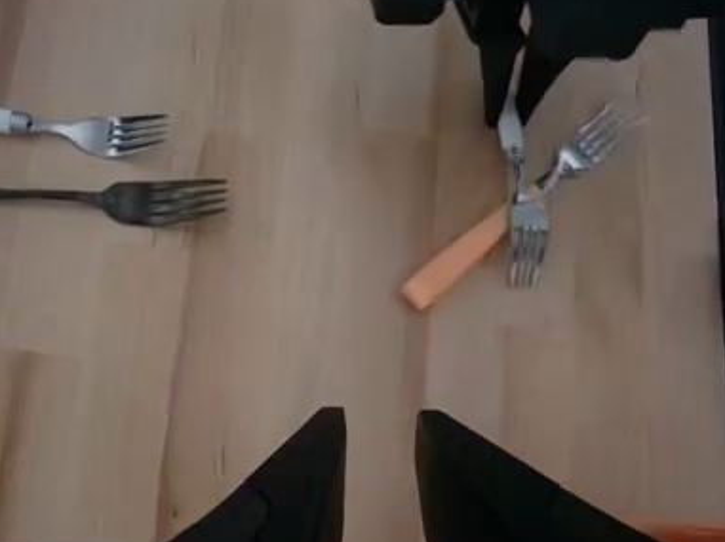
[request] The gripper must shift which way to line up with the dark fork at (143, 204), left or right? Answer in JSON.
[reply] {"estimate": "left"}
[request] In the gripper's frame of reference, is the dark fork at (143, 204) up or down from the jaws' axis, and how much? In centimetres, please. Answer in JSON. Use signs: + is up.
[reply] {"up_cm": 0.8}
